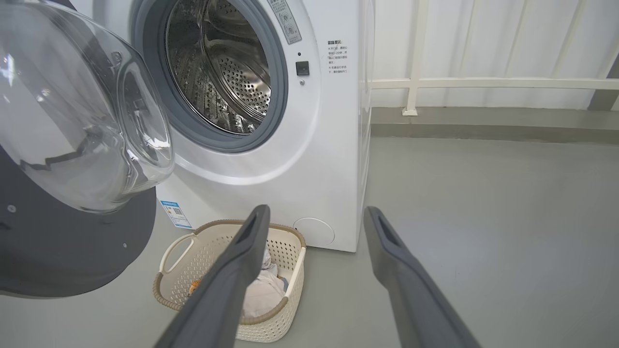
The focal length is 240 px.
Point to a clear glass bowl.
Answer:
(82, 121)

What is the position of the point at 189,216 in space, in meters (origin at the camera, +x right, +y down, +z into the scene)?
(-0.338, 0.125, 0.682)

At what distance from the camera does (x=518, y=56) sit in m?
0.92

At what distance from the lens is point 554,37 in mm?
853

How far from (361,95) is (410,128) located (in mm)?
773

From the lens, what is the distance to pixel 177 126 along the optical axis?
524mm

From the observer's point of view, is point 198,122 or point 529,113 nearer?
point 198,122

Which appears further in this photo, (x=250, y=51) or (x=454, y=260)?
(x=250, y=51)

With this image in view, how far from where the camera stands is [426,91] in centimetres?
115.8

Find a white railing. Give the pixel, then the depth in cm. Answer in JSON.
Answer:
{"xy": [483, 83], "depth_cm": 98.9}

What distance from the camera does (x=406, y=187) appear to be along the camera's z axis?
0.80 m

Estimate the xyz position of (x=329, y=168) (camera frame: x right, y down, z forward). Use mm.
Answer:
(40, -8, 463)

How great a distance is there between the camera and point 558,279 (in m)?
0.48

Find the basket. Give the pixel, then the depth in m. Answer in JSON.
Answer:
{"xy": [293, 283], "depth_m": 0.388}

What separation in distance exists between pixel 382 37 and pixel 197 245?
1.06m

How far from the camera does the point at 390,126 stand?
3.571 feet

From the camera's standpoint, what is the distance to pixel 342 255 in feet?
1.97

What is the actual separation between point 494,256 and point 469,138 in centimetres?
63.9

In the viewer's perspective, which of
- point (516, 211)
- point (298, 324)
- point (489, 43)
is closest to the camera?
point (298, 324)
